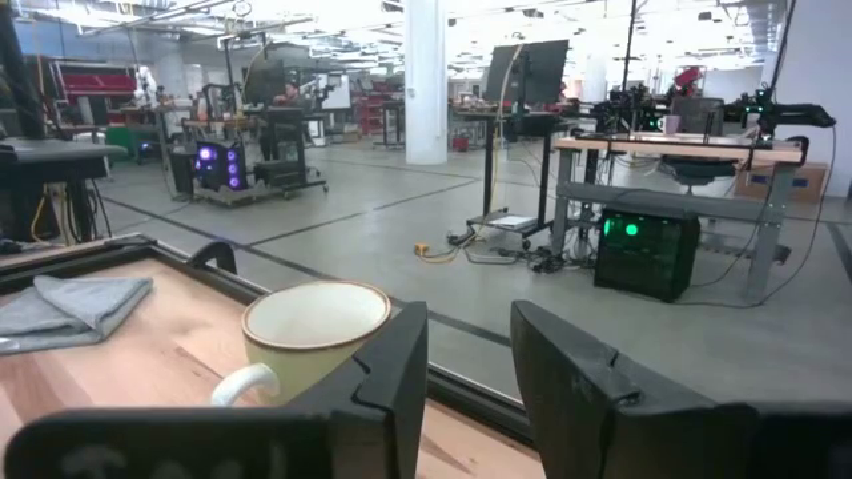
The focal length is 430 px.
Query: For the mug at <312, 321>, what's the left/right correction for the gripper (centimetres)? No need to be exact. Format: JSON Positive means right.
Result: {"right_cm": -9}
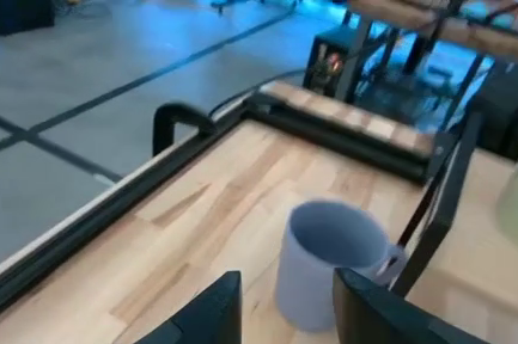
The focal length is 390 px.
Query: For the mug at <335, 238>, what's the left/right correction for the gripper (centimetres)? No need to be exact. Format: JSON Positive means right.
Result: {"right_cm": 7}
